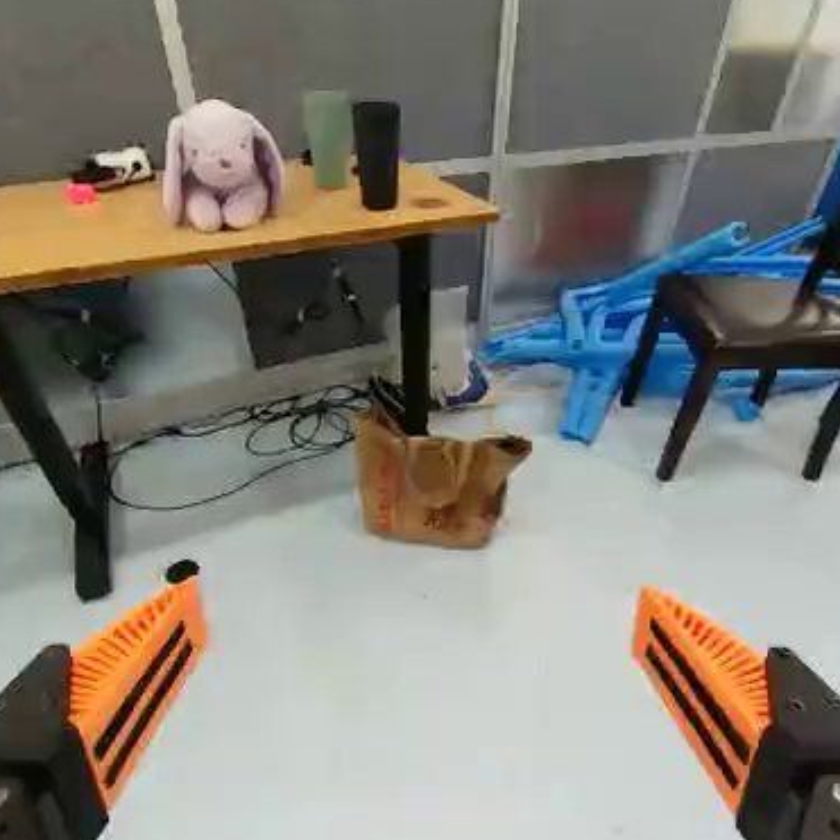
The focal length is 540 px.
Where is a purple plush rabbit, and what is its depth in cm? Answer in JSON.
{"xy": [223, 166], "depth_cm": 87.2}
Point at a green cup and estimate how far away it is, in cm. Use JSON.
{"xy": [329, 139], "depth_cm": 108.2}
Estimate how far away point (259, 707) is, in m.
1.02
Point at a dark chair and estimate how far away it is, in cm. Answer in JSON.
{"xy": [766, 311], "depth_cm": 137.2}
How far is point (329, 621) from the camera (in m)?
1.17
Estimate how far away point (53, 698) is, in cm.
11.9
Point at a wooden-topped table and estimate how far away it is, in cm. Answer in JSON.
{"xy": [44, 247], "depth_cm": 87.2}
